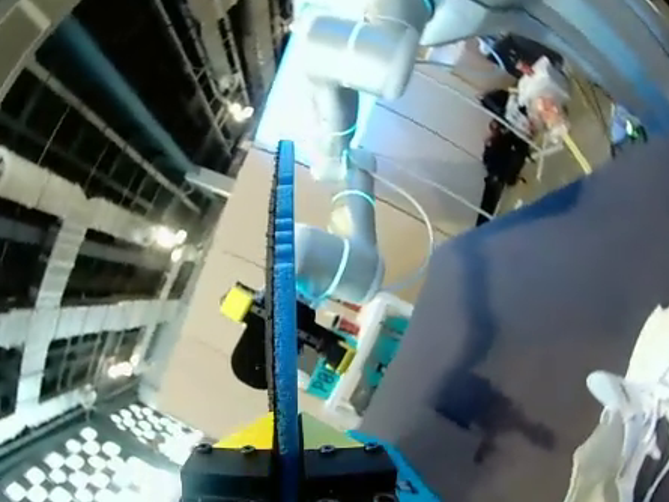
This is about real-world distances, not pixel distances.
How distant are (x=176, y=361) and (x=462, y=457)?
2.407 metres

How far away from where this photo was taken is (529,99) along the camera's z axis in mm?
1804

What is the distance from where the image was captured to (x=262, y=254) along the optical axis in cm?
226.7

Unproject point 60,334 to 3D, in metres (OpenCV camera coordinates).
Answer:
(-4.276, 1.185, 3.499)

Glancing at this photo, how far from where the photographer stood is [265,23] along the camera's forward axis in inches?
199.23

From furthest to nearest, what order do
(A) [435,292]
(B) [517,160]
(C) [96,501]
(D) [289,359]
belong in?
(C) [96,501] > (B) [517,160] > (A) [435,292] > (D) [289,359]

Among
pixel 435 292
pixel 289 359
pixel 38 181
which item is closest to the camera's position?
pixel 289 359

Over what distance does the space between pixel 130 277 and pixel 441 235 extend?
18.262 ft

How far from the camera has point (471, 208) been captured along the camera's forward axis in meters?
2.371

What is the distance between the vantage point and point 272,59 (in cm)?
595.6

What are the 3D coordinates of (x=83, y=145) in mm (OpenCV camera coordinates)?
(-3308, -1613, 3172)

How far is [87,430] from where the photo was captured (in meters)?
4.229

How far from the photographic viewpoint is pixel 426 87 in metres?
2.448

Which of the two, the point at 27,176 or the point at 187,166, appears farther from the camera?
the point at 187,166

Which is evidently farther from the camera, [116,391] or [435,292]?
[116,391]

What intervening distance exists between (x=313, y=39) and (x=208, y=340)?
2.325 m

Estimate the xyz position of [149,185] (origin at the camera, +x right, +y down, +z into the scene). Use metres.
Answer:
(-3.186, -1.256, 4.849)

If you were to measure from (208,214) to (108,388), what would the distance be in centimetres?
465.5

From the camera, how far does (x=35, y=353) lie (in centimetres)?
297.5

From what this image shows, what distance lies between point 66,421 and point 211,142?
21.496 ft

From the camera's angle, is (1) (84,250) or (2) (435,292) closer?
(2) (435,292)

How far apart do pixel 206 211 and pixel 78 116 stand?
3827 millimetres

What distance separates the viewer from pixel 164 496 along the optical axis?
4.077m
